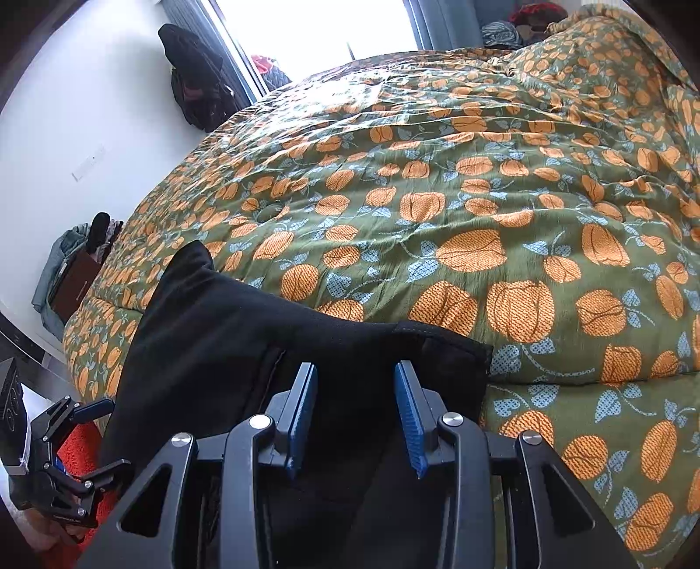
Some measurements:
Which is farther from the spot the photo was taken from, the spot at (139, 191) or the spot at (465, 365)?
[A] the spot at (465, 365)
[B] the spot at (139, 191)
[B] the spot at (139, 191)

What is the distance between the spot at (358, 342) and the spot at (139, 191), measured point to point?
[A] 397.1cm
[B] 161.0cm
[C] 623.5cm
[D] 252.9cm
[D] 252.9cm

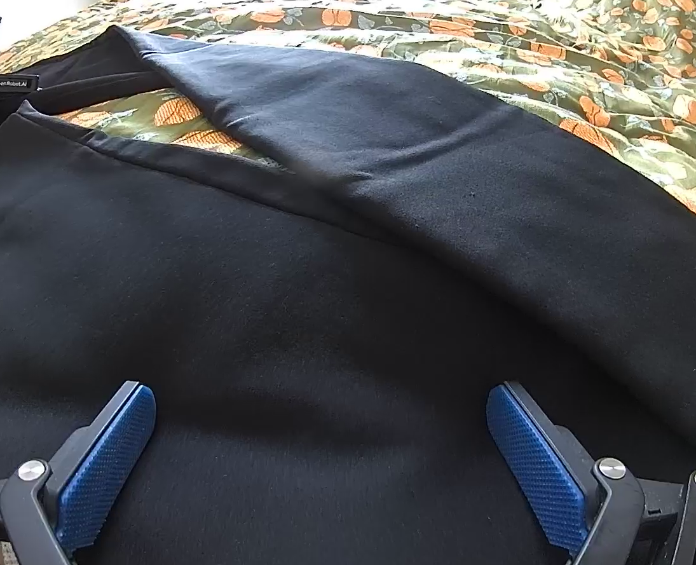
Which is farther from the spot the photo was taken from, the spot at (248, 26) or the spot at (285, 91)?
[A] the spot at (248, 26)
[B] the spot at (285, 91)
[A] the spot at (248, 26)

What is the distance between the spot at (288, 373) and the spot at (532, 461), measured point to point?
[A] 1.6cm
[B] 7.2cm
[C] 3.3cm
[B] 7.2cm

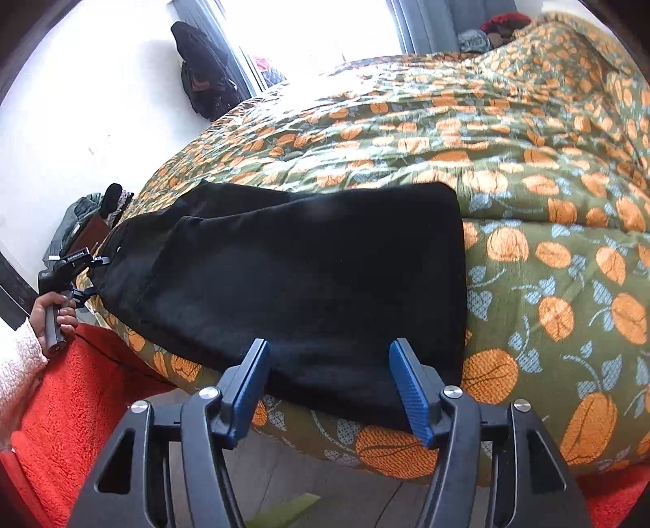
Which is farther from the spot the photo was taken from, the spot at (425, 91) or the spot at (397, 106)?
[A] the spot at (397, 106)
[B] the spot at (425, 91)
[B] the spot at (425, 91)

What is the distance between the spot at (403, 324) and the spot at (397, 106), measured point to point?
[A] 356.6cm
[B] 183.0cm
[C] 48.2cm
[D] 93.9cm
[C] 48.2cm

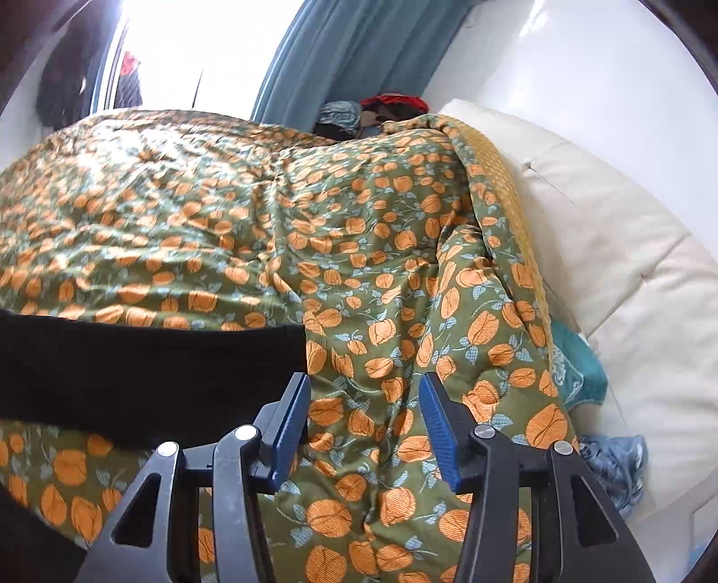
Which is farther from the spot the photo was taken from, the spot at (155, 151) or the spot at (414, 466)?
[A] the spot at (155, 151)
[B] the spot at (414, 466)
[A] the spot at (155, 151)

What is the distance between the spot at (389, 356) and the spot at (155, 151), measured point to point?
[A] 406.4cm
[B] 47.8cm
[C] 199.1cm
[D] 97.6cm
[D] 97.6cm

